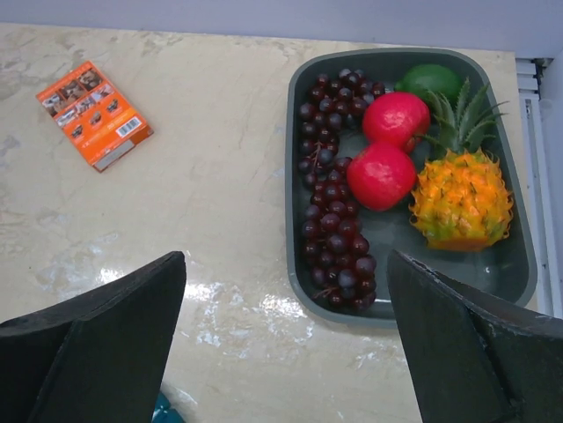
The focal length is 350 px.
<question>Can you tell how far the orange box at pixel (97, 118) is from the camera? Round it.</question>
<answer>Somewhere near 50cm.</answer>
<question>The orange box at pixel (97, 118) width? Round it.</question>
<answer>Close to 10cm.</answer>
